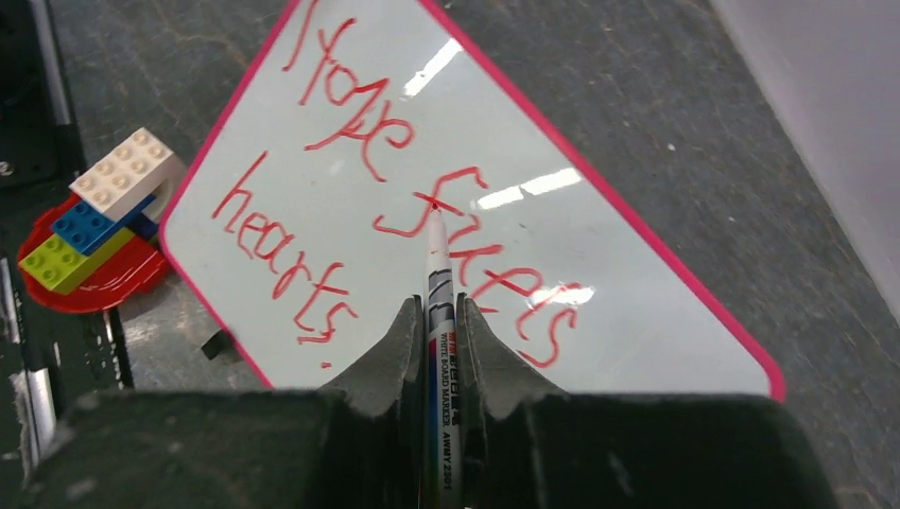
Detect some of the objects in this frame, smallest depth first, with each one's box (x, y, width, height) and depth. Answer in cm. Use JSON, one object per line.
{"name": "whiteboard with pink border", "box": [161, 0, 623, 399], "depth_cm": 31.0}
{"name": "white toy brick", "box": [69, 127, 116, 95], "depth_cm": 32.7}
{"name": "yellow-green toy brick", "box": [19, 228, 115, 67], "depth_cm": 33.0}
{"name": "blue toy brick", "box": [51, 195, 103, 61], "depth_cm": 33.1}
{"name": "blue toy brick", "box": [127, 213, 31, 28], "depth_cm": 37.1}

